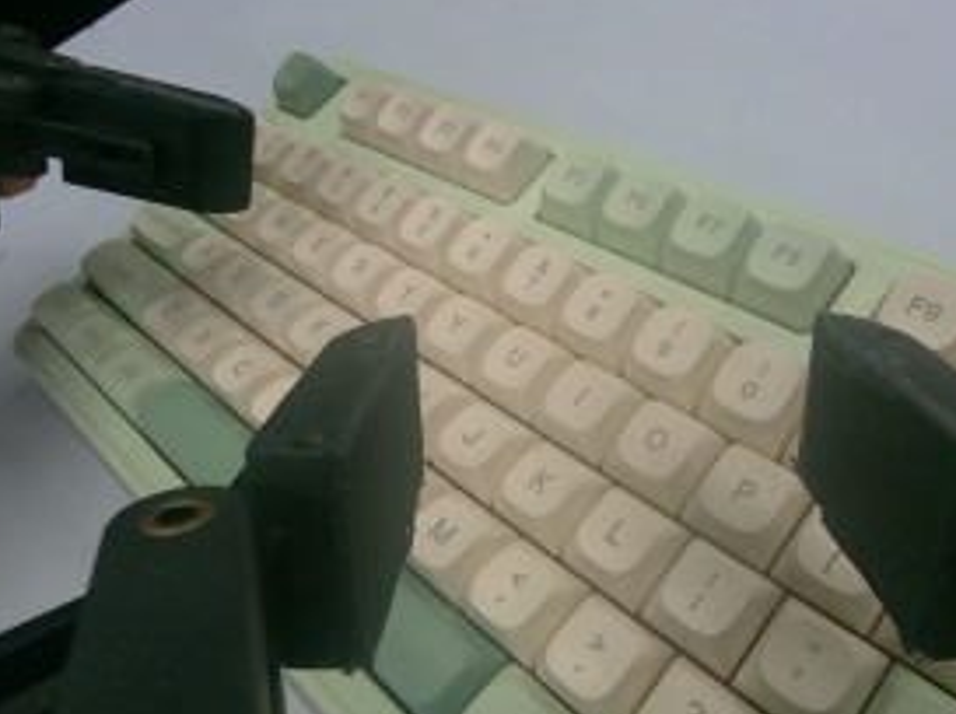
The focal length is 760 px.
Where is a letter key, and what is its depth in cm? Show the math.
Position in the image: (614, 460)
Edges: (621, 428), (701, 478)
Apparent span = sqrt((701 - 621)**2 + (478 - 428)**2) = 94 px
Physical span ~ 1.8 cm
Depth = focal length * physical span / apparent span = 760 * 1.8 / 94 = 14.6 cm
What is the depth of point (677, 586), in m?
0.127
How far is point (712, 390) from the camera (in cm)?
14.3
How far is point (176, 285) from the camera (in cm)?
21.3
